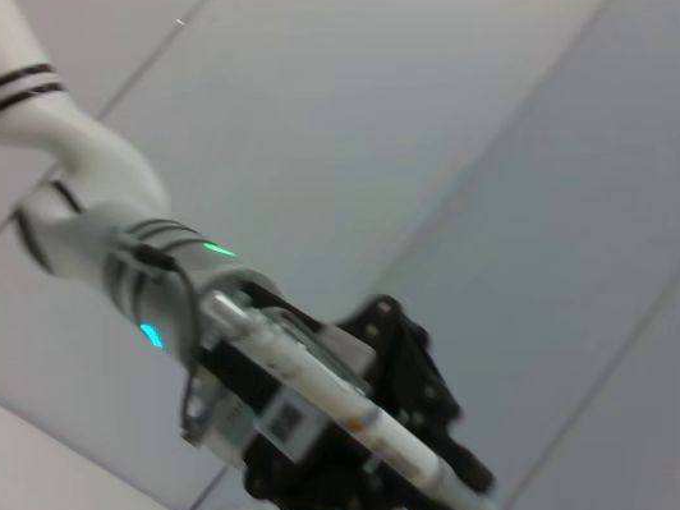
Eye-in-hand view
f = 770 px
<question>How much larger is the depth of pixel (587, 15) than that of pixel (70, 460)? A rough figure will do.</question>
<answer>8 inches.</answer>
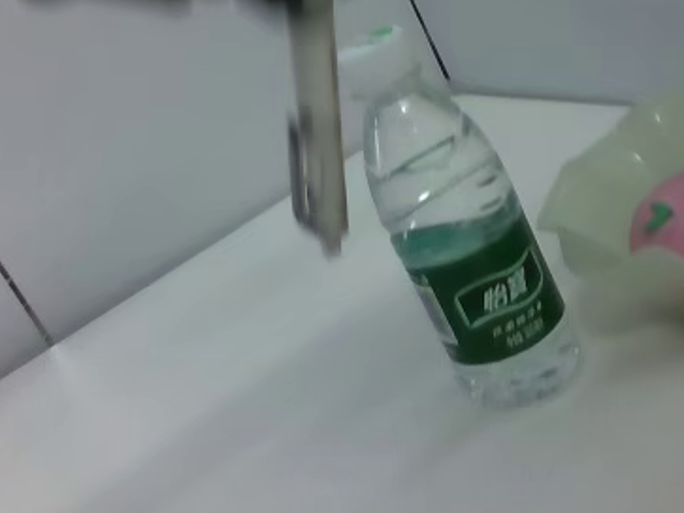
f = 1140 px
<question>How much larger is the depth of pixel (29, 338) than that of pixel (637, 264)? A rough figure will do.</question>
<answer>17 inches.</answer>
